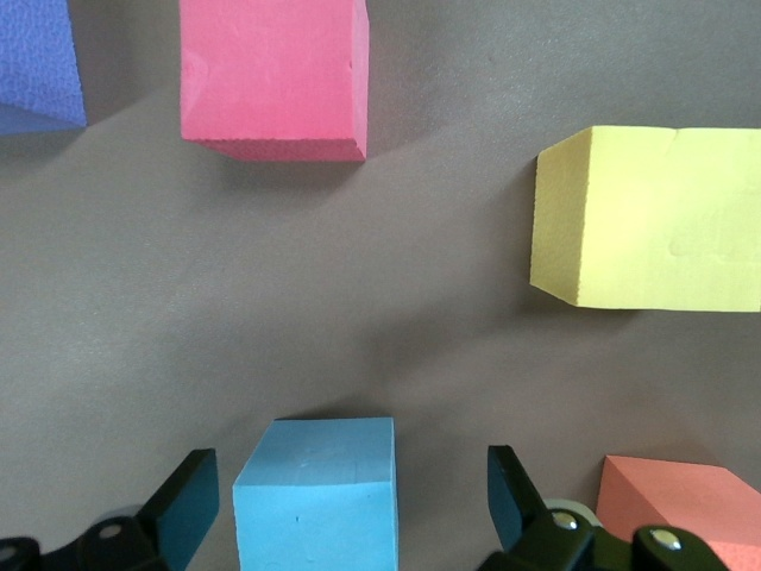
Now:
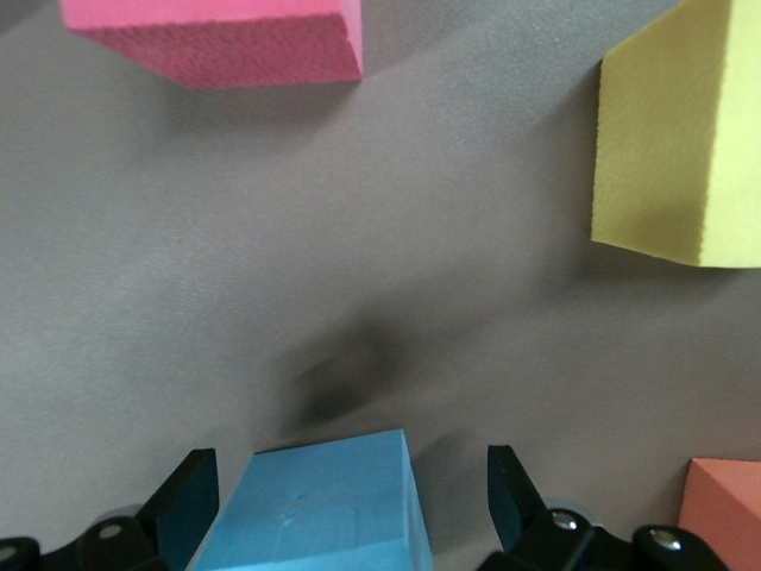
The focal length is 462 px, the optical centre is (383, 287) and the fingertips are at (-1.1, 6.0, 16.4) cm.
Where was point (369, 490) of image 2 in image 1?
[365, 452]
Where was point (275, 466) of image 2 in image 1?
[292, 430]
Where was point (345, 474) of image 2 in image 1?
[347, 440]
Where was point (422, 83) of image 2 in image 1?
[409, 165]
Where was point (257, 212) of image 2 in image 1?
[283, 251]
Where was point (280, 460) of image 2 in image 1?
[295, 426]
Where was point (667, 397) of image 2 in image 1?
[587, 406]
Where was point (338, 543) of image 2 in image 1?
[342, 480]
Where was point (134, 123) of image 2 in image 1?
[198, 182]
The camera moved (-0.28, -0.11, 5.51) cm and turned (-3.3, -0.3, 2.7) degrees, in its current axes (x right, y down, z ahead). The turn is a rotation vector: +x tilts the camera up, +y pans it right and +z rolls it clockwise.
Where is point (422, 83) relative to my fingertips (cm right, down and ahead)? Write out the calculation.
Match in image 1: (409, 165)
Lens distortion: small
With the camera's turn undone = (409, 165) rotated by (3.3, 0.3, -2.7) degrees = (405, 135)
Disparity in y = 135 - 83 = 52 px
Pixels from centre = 135 - 287 = -152 px
Depth = (focal length * move down - pixels from centre * move ahead) / disparity = (462 * (-0.11) - (-152) * 5.51) / 52 = (-50.82 - (-837.52)) / 52 = 786.7 / 52 = 15.1 cm
Right of the camera = (x - centre x) * depth / focal length = (422 - 383) * 15.1 / 462 = 1.3 cm
Down from the camera = (y - centre y) * depth / focal length = (83 - 287) * 15.1 / 462 = -6.7 cm
From the fingertips = (right, down, depth) - fingertips = (1.3, -6.7, 15.1) - (-1.1, 6.0, 16.4) = (2.4, -12.7, -1.3) cm
Would closing now pinch that exact spot? no
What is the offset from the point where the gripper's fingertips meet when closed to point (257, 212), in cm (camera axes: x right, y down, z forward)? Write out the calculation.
Match in image 1: (283, 251)
Lens distortion: small
With the camera's turn undone = (283, 251) rotated by (3.3, 0.3, -2.7) degrees = (283, 229)
Disparity in x = 283 - 257 = 26 px
Pixels from centre = 283 - 383 = -100 px
Depth = (focal length * move right - pixels from centre * move ahead) / disparity = (462 * (-0.28) - (-100) * 5.51) / 26 = (-129.36 - (-551)) / 26 = 421.64 / 26 = 16.2 cm
Right of the camera = (x - centre x) * depth / focal length = (257 - 383) * 16.2 / 462 = -4.4 cm
Down from the camera = (y - centre y) * depth / focal length = (212 - 287) * 16.2 / 462 = -2.6 cm
From the fingertips = (right, down, depth) - fingertips = (-4.4, -2.6, 16.2) - (-1.1, 6.0, 16.4) = (-3.3, -8.6, -0.2) cm
Would closing now pinch that exact spot? no
